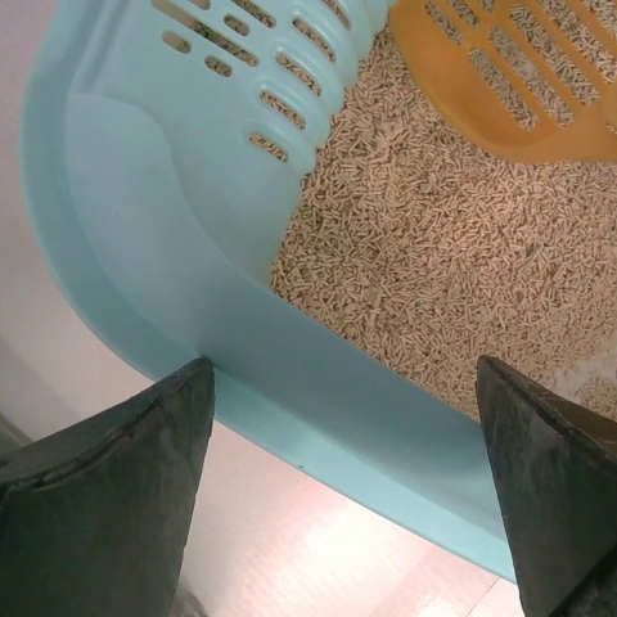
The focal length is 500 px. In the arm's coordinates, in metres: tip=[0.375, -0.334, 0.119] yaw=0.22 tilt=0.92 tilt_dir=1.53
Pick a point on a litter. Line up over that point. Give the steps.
Litter: at (477, 257)
Where the gripper would land: (344, 371)
Error right in the image ≈ 0.105 m
Error up in the image ≈ 0.046 m
Image right, in the arm's axes = (cos(yaw), sin(yaw)) = (cos(0.22), sin(0.22)) = (0.976, 0.218)
Image up, in the arm's axes = (-sin(yaw), cos(yaw)) = (-0.218, 0.976)
Move = error right × image right + error up × image up = 0.105 × (0.976, 0.218) + 0.046 × (-0.218, 0.976) = (0.092, 0.068) m
Goal = tip + move = (0.375, -0.334) + (0.092, 0.068) = (0.467, -0.266) m
Length of the move = √(0.092² + 0.068²) = 0.114 m
Lined up before moving (within 0.02 m)? 0.114 ≥ 0.02, so no
